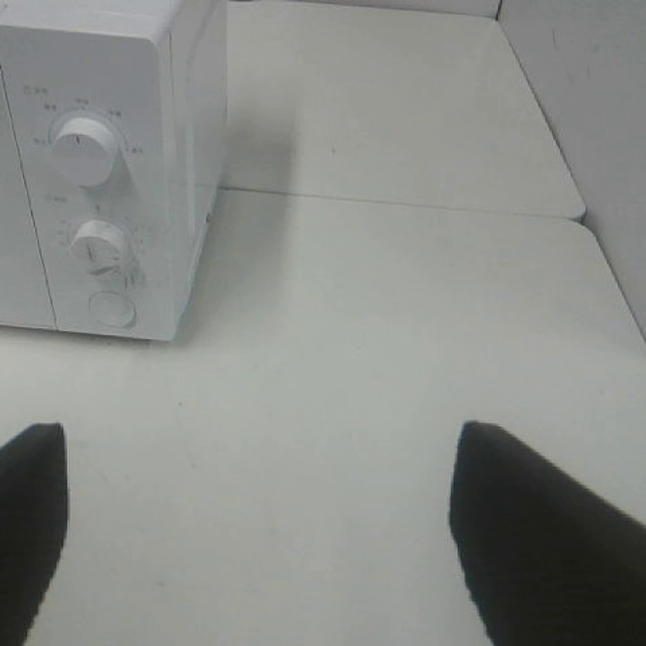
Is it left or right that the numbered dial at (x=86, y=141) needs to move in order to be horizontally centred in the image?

right

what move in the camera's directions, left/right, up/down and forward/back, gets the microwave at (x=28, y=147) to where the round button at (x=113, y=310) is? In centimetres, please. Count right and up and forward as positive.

[3.3, -10.3, 8.8]

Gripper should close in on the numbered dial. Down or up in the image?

up

